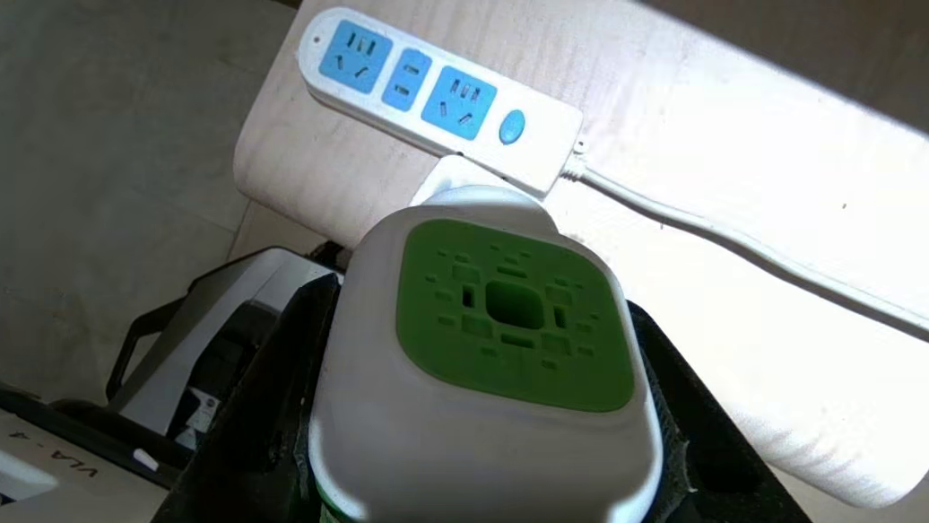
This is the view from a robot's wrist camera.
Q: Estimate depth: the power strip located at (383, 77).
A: 0.330 metres.
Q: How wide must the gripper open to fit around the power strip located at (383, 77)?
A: 0.053 metres.
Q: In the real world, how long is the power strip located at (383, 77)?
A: 0.168 metres.
